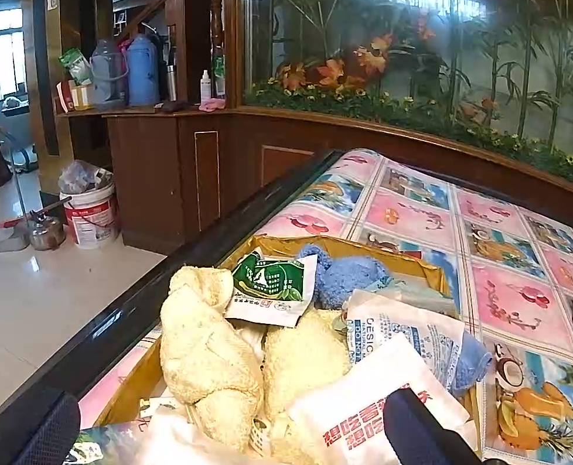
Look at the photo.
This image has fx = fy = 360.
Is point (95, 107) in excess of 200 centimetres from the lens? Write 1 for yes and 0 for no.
0

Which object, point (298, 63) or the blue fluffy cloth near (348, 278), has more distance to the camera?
My answer is point (298, 63).

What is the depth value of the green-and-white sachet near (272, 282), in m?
Maybe 0.239 metres.

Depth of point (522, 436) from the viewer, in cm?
Close to 19.4 centimetres.

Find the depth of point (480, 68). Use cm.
Roughly 118.0 centimetres from the viewpoint.

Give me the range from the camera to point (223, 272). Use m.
0.243 metres or so.

